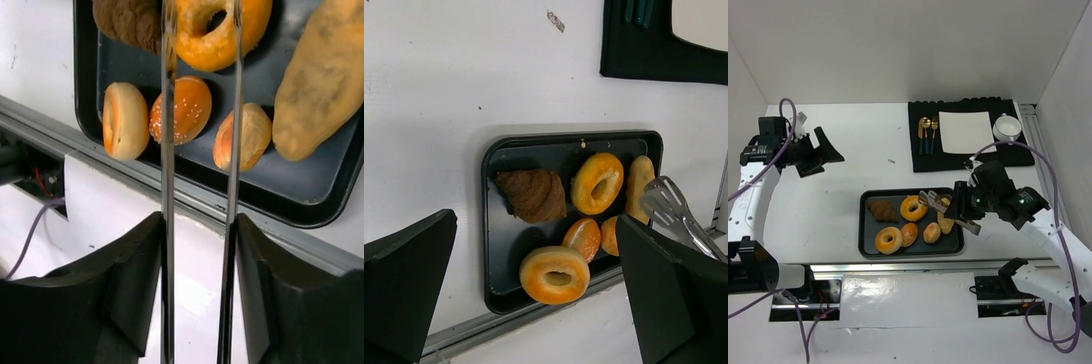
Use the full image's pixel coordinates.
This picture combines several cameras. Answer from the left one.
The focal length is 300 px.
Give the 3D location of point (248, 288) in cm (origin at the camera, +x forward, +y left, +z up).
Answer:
(10.0, -2.3, -3.6)

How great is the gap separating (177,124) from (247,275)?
21.0 cm

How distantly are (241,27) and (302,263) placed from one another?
20.7cm

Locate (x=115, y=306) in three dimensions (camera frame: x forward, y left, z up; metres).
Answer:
(0.079, 0.017, -0.032)

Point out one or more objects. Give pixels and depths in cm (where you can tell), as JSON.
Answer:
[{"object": "ring doughnut", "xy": [219, 30]}, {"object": "long roll", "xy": [326, 83], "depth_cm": 20.6}]

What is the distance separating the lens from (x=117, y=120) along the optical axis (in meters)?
0.296

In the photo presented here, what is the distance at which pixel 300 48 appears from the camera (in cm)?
21.7

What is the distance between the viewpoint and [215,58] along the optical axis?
10.10 inches

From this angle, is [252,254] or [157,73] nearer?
[252,254]

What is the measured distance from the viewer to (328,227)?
275mm

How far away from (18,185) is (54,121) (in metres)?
0.202

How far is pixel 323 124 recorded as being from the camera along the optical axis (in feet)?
0.702

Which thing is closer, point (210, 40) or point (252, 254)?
point (252, 254)

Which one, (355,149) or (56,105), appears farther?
(56,105)

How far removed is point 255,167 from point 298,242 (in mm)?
91

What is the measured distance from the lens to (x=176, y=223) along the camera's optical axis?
0.381 metres

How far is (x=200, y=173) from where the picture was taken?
33.2 cm

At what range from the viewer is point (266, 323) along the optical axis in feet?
0.217
